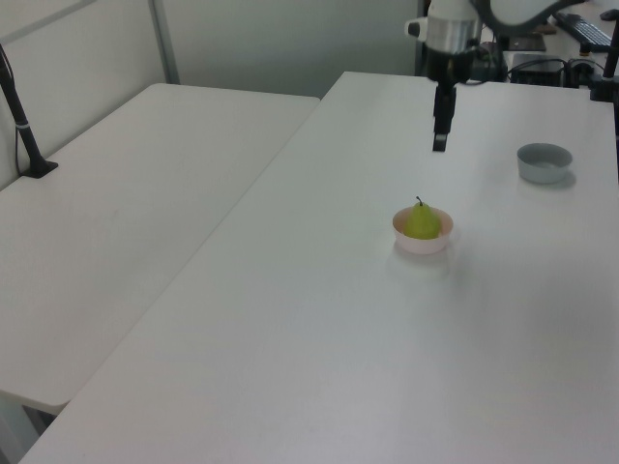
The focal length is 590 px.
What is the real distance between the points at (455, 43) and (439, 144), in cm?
16.8
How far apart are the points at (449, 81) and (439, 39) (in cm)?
7.2
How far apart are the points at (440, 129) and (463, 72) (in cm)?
9.7
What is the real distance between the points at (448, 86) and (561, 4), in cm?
22.3
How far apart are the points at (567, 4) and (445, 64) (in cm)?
21.1
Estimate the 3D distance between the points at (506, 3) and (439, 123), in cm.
32.3
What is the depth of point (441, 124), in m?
1.088
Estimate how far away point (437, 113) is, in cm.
96.0
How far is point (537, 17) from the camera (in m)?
0.791
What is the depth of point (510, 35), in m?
0.824
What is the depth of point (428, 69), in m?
0.973
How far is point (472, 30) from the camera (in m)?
0.911
